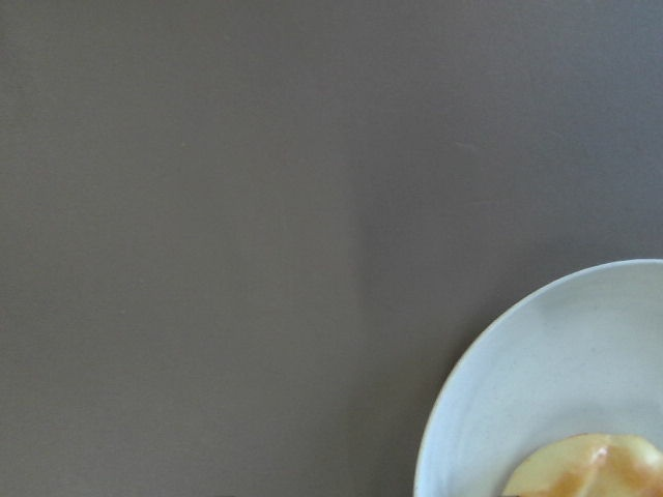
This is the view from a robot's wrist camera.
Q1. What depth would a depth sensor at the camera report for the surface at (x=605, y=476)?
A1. 0.205 m

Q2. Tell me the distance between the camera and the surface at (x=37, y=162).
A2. 0.224 m

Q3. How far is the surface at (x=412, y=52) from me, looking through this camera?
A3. 0.229 m

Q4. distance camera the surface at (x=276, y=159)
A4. 0.227 m

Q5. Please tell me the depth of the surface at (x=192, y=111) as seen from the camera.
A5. 0.226 m

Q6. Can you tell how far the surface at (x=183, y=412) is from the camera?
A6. 0.226 m

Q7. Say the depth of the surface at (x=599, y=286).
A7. 0.214 m

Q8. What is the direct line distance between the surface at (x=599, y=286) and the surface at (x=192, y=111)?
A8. 0.202 m

